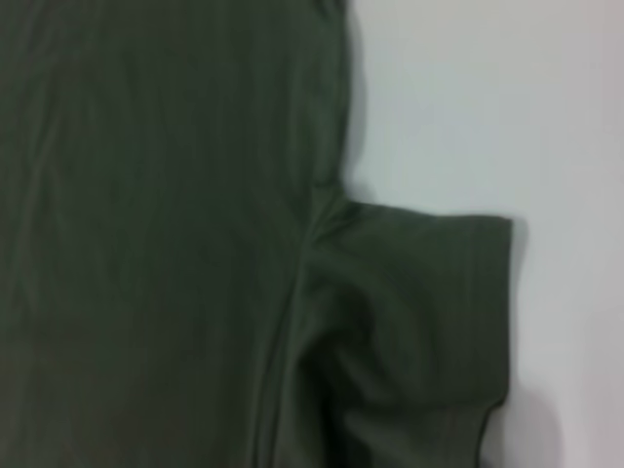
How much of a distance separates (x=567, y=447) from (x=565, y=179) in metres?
0.119

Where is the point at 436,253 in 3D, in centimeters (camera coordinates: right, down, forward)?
(5.9, 0.9, 29.3)

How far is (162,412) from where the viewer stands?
33.3 centimetres

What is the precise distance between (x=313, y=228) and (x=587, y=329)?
14.5 cm

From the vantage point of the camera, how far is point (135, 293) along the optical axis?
37.2 centimetres

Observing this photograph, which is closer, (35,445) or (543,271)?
(543,271)

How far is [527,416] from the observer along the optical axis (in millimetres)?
255

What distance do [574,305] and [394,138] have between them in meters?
0.128

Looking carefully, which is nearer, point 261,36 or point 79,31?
point 261,36

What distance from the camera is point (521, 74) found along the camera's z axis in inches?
12.10

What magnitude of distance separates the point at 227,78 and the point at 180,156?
0.202 ft

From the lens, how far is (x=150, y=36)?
1.479ft

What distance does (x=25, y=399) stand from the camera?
0.385 meters

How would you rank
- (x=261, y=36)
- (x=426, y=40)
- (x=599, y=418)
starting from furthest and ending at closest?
(x=261, y=36), (x=426, y=40), (x=599, y=418)

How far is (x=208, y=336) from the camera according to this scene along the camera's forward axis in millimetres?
336

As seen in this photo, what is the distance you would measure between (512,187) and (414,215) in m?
0.049

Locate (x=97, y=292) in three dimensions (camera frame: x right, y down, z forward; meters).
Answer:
(-0.143, 0.037, 0.387)

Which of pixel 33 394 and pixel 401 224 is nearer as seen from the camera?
pixel 401 224

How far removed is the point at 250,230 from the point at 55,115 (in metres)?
0.227

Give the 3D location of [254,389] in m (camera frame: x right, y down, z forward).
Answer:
(-0.033, 0.081, 0.312)

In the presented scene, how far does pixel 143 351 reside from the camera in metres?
0.353

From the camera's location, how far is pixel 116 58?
46.0 cm

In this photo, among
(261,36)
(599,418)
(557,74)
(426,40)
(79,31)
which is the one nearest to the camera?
(599,418)
